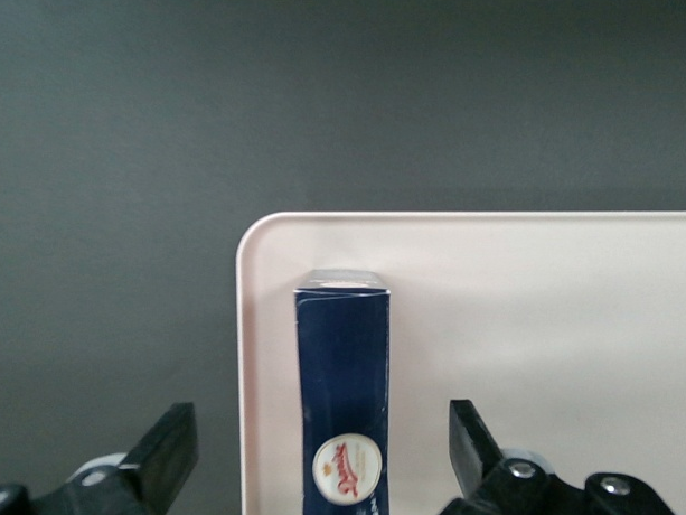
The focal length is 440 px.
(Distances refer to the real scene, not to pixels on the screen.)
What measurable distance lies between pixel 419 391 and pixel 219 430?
152 millimetres

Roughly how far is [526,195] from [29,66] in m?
0.373

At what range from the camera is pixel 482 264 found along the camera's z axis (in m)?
0.325

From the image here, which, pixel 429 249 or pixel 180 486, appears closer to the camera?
pixel 180 486

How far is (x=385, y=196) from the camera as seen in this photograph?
322mm

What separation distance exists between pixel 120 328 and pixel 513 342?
0.961 ft

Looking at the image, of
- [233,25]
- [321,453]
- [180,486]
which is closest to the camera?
[180,486]

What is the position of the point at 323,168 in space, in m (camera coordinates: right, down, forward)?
(-0.014, -0.065, 0.321)

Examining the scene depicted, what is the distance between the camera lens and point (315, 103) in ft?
1.048

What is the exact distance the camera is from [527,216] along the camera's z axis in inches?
12.79

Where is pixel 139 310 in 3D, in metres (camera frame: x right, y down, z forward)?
(-0.149, 0.039, 0.319)

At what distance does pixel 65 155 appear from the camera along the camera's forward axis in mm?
315

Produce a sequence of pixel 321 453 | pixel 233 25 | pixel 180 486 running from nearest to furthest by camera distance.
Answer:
pixel 180 486, pixel 321 453, pixel 233 25

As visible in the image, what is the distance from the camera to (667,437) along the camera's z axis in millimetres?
332

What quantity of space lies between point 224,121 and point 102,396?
22.1 centimetres

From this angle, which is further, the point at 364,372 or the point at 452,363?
the point at 452,363

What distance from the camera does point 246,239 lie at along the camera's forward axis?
1.039 feet

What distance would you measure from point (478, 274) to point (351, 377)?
16.3 cm

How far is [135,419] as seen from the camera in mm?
320

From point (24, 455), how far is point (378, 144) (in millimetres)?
344

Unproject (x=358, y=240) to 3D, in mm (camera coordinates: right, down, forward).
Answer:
(12, -13, 321)

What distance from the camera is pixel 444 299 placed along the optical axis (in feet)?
1.064
